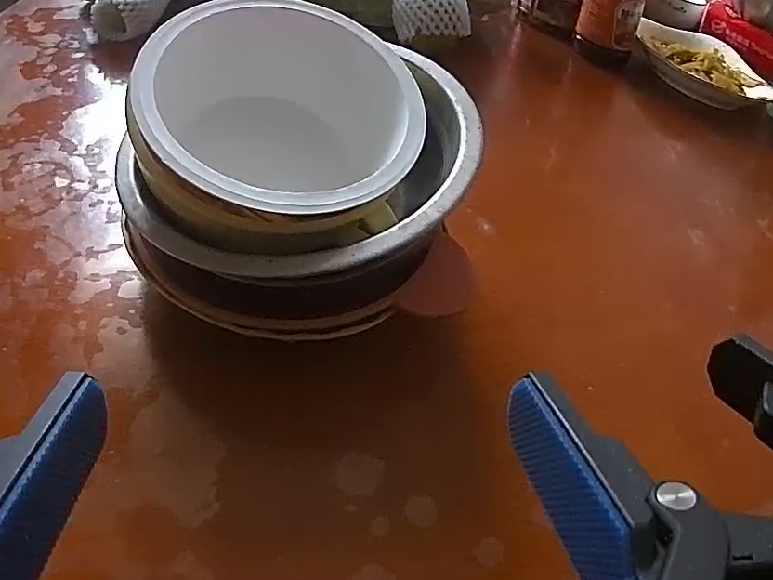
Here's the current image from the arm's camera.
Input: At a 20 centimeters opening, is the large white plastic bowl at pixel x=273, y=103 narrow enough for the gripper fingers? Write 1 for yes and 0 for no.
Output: 1
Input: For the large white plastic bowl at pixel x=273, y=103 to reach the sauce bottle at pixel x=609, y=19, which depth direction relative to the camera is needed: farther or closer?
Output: farther
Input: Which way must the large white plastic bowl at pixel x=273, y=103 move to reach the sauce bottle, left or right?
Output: right
